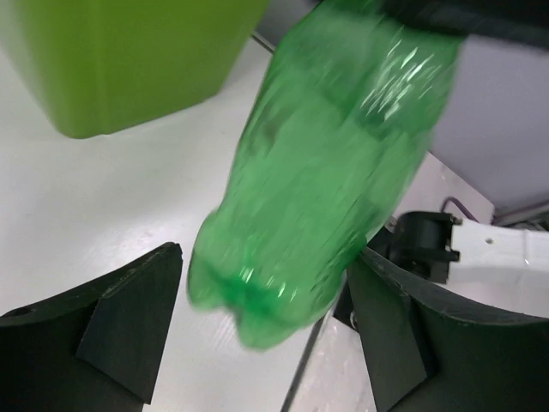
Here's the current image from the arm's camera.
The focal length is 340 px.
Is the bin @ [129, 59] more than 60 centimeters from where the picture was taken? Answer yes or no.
No.
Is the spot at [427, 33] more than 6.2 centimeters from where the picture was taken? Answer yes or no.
Yes.
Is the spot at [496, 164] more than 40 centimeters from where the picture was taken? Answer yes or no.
Yes.
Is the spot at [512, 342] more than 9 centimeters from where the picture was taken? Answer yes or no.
No.
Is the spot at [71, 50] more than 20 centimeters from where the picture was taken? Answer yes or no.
Yes.
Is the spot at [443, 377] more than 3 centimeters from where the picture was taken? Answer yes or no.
Yes.
